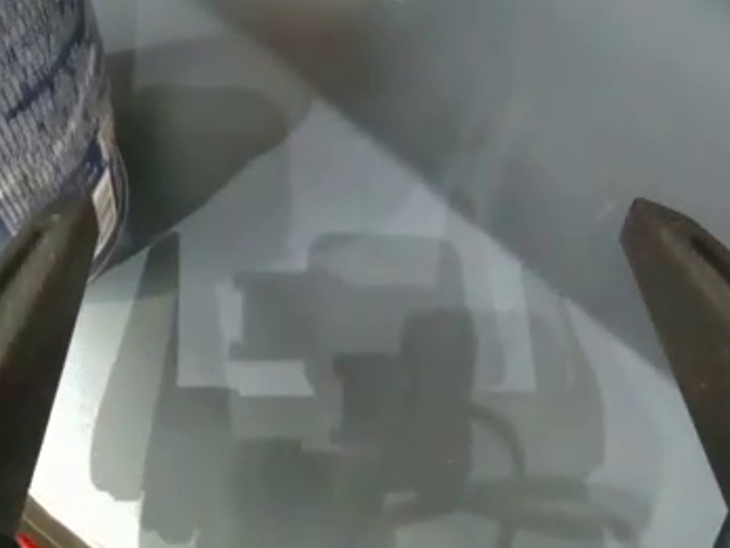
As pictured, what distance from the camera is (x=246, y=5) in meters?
0.228

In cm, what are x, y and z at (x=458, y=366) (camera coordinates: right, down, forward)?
(2.8, 2.8, 21.0)

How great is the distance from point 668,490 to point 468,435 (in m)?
0.067

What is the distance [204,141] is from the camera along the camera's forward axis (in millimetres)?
207

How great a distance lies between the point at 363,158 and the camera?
0.222m

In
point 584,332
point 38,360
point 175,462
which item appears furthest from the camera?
point 584,332

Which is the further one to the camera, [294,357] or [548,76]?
[548,76]

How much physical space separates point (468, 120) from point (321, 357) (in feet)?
0.334

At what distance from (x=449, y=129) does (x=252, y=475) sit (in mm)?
131

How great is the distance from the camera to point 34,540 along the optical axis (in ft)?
0.533

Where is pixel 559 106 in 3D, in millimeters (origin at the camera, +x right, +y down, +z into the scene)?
(72, -62, 256)

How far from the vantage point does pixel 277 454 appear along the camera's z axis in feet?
0.607

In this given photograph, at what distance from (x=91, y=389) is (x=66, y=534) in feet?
0.115

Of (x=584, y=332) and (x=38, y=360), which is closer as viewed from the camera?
(x=38, y=360)

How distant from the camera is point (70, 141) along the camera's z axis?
4.71 inches

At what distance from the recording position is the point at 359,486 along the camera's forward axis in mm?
189

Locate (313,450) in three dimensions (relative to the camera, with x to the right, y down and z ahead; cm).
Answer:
(-1.5, 4.8, 18.9)

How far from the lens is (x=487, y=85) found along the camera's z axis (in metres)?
0.249

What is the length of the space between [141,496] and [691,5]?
0.292 m

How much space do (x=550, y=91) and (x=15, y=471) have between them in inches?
8.88

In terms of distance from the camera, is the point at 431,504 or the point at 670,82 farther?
the point at 670,82

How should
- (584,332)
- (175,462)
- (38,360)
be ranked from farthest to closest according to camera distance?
(584,332)
(175,462)
(38,360)

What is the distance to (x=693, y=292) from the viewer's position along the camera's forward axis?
0.106 m
